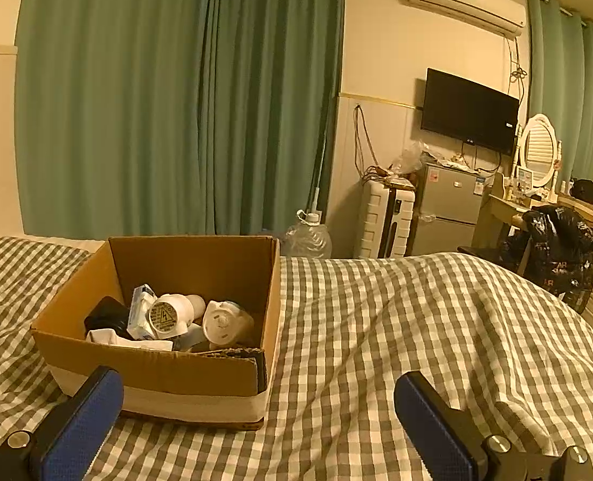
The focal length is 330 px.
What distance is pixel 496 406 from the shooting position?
0.658 ft

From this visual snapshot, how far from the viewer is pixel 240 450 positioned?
242mm

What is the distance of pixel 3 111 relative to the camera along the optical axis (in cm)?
56.0

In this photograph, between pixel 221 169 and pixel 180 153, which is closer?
pixel 180 153

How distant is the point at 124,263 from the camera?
380 millimetres

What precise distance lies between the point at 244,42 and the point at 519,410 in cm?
236.4

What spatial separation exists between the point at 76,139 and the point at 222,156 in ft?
4.205

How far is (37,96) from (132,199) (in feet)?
2.426

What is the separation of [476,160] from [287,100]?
1.323m

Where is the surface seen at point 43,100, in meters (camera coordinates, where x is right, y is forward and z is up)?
(-0.765, 0.756, 0.470)

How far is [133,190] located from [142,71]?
22.73 inches

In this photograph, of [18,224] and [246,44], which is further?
[246,44]

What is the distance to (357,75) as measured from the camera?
1966 mm

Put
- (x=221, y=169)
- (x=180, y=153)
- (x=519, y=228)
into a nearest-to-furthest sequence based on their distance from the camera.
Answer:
1. (x=519, y=228)
2. (x=180, y=153)
3. (x=221, y=169)

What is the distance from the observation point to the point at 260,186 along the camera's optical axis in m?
2.252

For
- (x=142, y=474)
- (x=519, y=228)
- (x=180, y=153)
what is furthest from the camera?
(x=180, y=153)

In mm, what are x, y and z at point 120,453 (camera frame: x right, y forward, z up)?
(-151, 217, -185)

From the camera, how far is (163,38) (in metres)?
1.390

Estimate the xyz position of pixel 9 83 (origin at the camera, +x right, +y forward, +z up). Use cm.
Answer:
(-72.4, 55.5, 44.8)

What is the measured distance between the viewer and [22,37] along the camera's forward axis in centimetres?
55.3

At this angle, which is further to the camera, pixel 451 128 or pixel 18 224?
pixel 451 128

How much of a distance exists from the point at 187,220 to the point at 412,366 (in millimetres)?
2039

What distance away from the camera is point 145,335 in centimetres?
30.2
